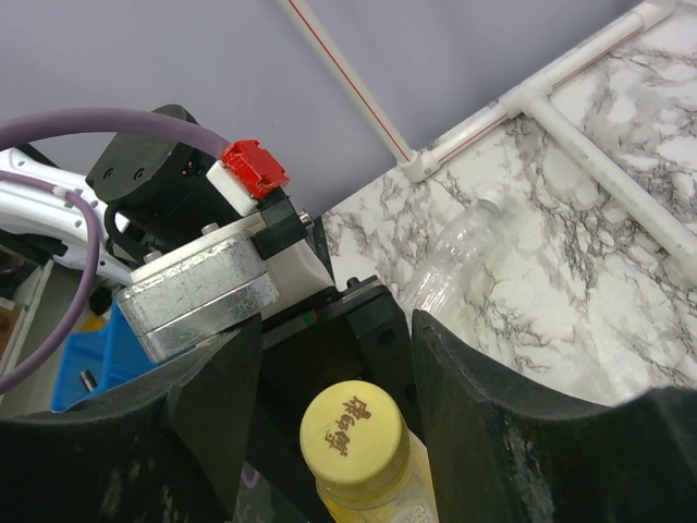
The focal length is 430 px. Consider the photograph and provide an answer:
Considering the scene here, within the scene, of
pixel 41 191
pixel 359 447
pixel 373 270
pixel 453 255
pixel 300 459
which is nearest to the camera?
pixel 359 447

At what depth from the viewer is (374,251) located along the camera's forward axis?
652 millimetres

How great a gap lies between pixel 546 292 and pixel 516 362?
0.09 m

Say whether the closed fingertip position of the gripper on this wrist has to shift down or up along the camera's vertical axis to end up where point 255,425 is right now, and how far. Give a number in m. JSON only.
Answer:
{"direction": "down", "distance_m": 0.042}

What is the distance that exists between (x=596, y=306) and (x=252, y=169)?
417mm

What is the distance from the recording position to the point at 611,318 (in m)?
0.42

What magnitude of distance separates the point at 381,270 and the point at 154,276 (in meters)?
0.51

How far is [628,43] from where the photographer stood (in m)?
0.57

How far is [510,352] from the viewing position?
45.6 cm

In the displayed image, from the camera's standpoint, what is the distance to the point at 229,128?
65.5cm

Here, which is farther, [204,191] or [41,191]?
[41,191]

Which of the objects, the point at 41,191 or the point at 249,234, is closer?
the point at 249,234

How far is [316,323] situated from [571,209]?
1.435 ft

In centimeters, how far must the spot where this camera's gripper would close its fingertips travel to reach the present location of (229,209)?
8.7

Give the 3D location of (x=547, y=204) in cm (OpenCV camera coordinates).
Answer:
(24.0, -7.4, 52.1)

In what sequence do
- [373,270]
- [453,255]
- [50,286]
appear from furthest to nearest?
[50,286] → [373,270] → [453,255]

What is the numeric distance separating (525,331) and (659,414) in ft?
1.51

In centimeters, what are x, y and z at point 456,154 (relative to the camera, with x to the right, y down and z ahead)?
(16.0, -16.8, 65.0)

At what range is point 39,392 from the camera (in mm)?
1997

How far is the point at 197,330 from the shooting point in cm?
12.0

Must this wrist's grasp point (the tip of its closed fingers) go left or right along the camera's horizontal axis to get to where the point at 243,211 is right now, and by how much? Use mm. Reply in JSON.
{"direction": "left", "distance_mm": 28}

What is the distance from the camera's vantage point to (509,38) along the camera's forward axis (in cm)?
64.4

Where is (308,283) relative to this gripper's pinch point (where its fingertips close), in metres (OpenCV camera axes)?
(-0.011, -0.012, 0.019)

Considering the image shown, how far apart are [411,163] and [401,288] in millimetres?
190

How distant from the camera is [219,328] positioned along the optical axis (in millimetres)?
121

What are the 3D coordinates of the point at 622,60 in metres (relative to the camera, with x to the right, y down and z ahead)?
(0.363, -0.274, 0.566)

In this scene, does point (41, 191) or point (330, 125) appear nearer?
point (41, 191)
